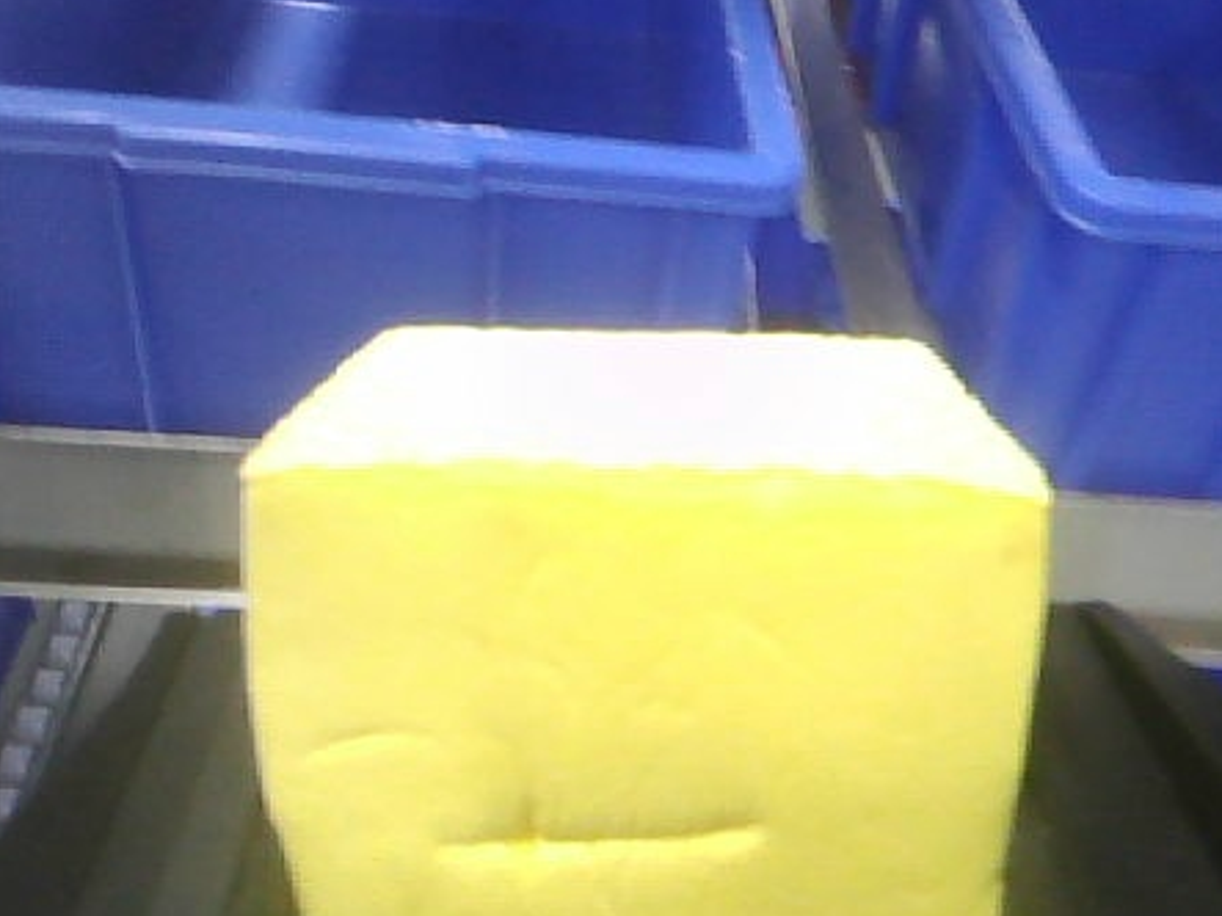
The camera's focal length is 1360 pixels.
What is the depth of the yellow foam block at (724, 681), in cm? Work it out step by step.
Actual size ≈ 4.9 cm
Edge pixels: (246, 681), (1035, 681)
Size in the image = 1035 - 246 = 789 px
Depth = focal length * actual size / size in the image = 1360 * 4.9 / 789 = 8.4 cm
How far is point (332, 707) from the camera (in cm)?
8.3
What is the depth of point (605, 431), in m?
0.08
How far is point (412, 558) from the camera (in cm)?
8.0
